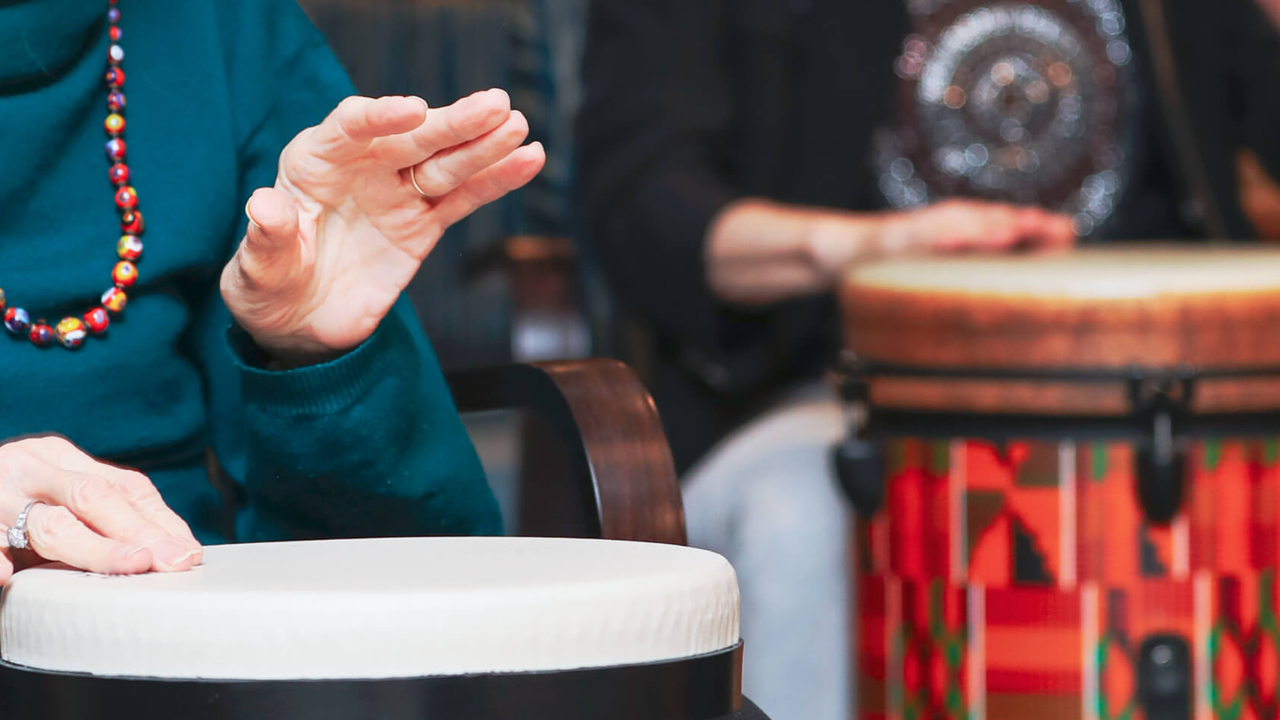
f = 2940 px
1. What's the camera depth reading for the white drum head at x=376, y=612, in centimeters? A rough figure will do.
116 cm.
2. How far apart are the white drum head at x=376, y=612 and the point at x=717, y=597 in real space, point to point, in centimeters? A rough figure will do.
About 17 cm apart.
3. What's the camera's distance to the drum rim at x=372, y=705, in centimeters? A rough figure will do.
I'd estimate 117 cm.
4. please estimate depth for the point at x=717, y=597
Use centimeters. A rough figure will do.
It's about 125 cm away.
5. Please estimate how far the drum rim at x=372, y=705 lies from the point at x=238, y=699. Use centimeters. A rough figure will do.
Best guess: 5 cm.
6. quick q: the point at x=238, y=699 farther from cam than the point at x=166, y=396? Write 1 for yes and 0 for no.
0
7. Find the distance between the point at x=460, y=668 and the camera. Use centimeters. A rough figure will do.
117 cm or so.
